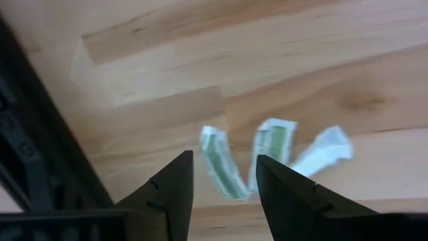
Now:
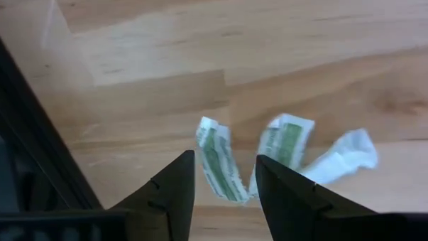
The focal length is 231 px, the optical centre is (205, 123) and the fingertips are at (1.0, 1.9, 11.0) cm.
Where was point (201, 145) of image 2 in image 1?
[204, 150]
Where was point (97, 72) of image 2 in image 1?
[116, 96]
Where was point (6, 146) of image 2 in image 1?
[44, 162]
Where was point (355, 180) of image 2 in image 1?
[337, 171]
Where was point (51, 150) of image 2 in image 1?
[77, 164]
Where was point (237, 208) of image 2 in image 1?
[239, 205]
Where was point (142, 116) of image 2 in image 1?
[153, 129]
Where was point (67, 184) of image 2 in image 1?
[90, 194]
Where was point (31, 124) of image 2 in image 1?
[61, 143]
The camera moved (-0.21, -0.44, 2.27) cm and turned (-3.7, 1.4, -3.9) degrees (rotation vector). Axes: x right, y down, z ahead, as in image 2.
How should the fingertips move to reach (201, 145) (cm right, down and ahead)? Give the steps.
In image 1: (204, 150)
Lens distortion: small
With the camera's turn undone = (204, 150) rotated by (3.7, -1.4, 3.9) degrees = (197, 135)
Disparity in y = 135 - 145 = -10 px
Pixels from centre = 135 - 123 = 12 px
Depth = (focal length * move down - pixels from centre * move ahead) / disparity = (231 * (-0.44) - 12 * 2.27) / (-10) = (-101.64 - 27.24) / (-10) = -128.88 / (-10) = 12.9 cm
Right of the camera = (x - centre x) * depth / focal length = (201 - 205) * 12.9 / 231 = -0.2 cm
Down from the camera = (y - centre y) * depth / focal length = (145 - 123) * 12.9 / 231 = 1.2 cm
From the fingertips = (right, down, depth) - fingertips = (-0.2, 1.2, 12.9) - (1.0, 1.9, 11.0) = (-1.2, -0.7, 1.9) cm
Is that point where the fingertips would close? no
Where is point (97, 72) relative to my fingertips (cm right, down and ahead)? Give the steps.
In image 1: (116, 96)
Lens distortion: small, but the point shifts too little to triangulate reliably
Depth ≈ 11.8 cm
Right of the camera = (x - centre x) * depth / focal length = (97 - 205) * 11.8 / 231 = -5.5 cm
Down from the camera = (y - centre y) * depth / focal length = (72 - 123) * 11.8 / 231 = -2.6 cm
From the fingertips = (right, down, depth) - fingertips = (-5.5, -2.6, 11.8) - (1.0, 1.9, 11.0) = (-6.5, -4.5, 0.8) cm
Is that point where the fingertips would close? no
